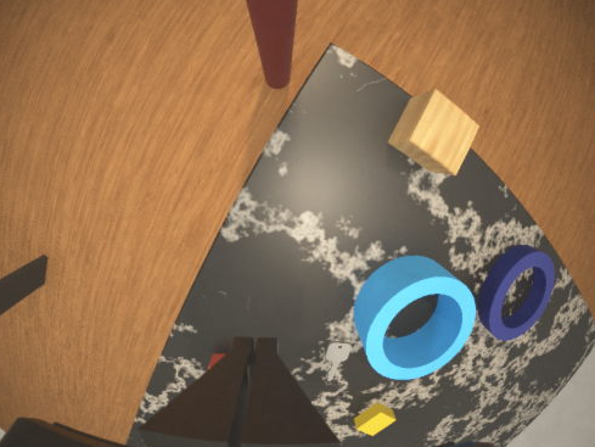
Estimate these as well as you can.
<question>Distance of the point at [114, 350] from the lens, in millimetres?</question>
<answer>1177 mm</answer>
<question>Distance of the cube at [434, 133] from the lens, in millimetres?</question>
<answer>174 mm</answer>
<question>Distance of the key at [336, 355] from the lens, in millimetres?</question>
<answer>260 mm</answer>
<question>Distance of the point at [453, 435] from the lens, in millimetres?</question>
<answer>325 mm</answer>
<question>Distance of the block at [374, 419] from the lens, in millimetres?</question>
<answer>271 mm</answer>
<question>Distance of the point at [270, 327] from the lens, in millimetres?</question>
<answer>252 mm</answer>
